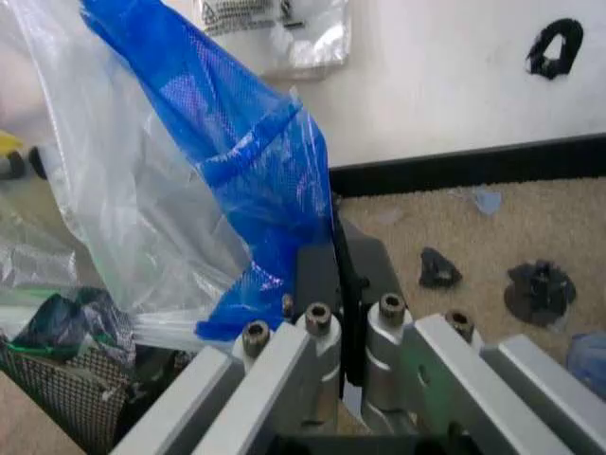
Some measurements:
| point 355,163 distance from lens | 56.9 cm. |
| 3D dist point 429,224 to point 355,163 | 15.7 cm. |
| Euclidean point 260,53–point 509,81 | 37.3 cm. |
| farther item, point 302,223 vs point 429,224 | Point 429,224. |
| depth reading for point 337,164 | 58.0 cm. |
